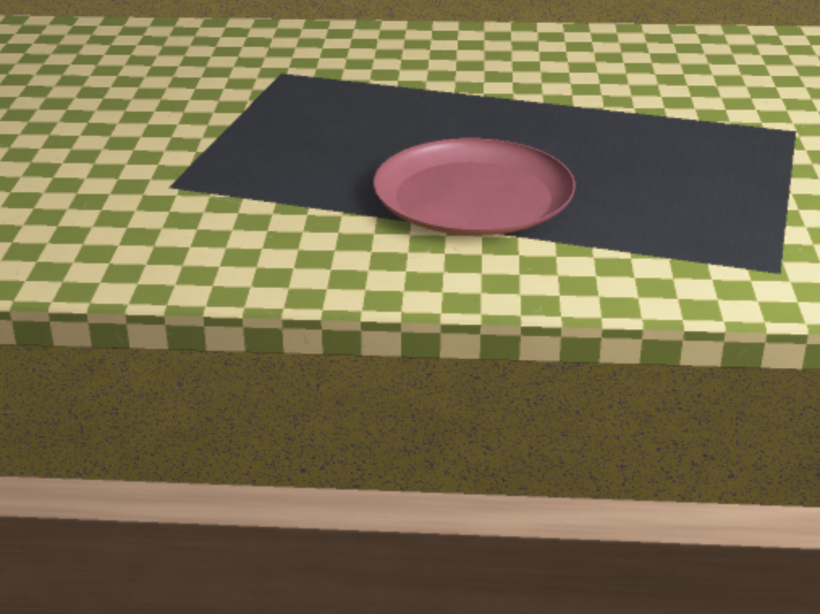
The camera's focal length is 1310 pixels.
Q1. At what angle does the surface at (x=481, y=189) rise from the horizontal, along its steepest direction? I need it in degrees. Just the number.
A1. 0

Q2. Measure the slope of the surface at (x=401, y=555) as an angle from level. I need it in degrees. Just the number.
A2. 90

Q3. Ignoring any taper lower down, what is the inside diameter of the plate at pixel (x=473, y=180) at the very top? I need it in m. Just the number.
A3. 0.14

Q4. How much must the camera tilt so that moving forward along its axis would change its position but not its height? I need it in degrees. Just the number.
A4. 32

